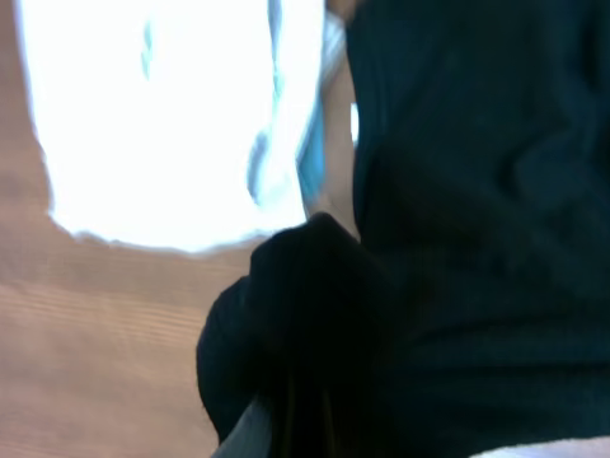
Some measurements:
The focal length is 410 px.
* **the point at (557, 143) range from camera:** 11.6 inches
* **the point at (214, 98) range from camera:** 11.9 inches
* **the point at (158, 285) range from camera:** 16.8 inches
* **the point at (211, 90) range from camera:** 12.0 inches
